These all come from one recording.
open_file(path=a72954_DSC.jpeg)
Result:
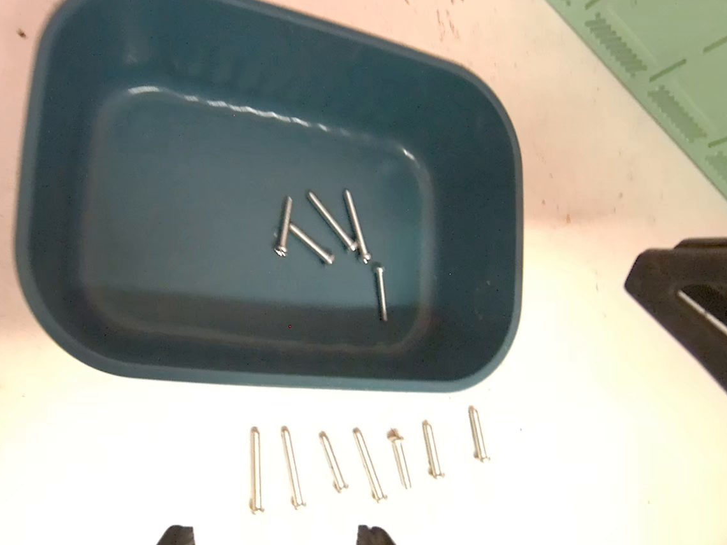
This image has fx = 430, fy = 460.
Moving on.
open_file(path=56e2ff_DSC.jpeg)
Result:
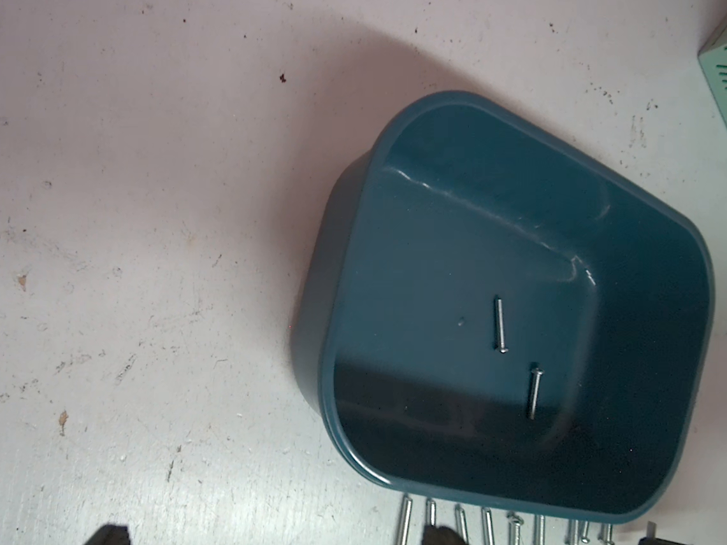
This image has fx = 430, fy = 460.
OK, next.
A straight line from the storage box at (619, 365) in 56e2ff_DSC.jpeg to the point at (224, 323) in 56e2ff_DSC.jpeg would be 268 mm long.
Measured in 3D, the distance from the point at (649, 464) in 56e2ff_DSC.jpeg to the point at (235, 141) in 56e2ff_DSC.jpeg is 296 mm.
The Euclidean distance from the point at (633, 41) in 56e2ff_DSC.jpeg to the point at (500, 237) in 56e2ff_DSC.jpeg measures 181 mm.
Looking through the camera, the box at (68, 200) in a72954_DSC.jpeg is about 189 mm away.
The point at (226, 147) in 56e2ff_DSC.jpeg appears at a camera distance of 210 mm.
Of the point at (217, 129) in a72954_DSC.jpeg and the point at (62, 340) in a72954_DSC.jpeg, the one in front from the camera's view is the point at (62, 340) in a72954_DSC.jpeg.
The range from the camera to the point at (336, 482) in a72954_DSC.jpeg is 252 mm.
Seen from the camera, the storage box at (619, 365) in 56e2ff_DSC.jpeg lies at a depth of 328 mm.
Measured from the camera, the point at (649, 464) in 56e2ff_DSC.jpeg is 288 mm away.
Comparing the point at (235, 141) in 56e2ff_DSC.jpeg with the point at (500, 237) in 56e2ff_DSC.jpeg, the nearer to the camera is the point at (235, 141) in 56e2ff_DSC.jpeg.
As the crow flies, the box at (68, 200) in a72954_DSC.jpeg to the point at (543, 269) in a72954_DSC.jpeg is 320 mm.
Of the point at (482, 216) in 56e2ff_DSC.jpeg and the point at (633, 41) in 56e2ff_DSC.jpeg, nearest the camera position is the point at (482, 216) in 56e2ff_DSC.jpeg.
